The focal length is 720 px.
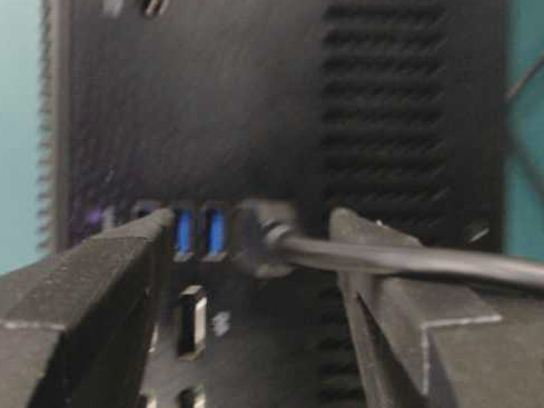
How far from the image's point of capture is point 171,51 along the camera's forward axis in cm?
18.5

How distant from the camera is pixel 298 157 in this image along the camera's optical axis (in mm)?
188

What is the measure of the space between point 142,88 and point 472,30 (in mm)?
90

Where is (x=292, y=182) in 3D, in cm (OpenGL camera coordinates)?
(0.5, 0.5, -18.8)

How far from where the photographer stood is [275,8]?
0.618 ft

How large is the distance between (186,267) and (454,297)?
10.2cm

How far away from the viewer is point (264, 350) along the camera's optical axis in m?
0.187

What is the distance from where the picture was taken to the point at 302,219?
189mm

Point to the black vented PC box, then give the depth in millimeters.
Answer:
[246, 69], 187 millimeters

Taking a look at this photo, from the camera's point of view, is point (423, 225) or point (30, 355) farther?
point (423, 225)

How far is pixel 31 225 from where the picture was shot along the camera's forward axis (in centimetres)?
40.8

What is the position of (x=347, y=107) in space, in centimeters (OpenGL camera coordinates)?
(2.0, 2.6, -19.0)

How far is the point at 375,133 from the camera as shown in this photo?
0.191m

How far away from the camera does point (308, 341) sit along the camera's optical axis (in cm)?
18.8

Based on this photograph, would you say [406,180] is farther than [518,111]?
No

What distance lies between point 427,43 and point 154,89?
0.074 meters

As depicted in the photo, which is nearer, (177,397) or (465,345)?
(465,345)

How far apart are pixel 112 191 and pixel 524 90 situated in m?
0.331
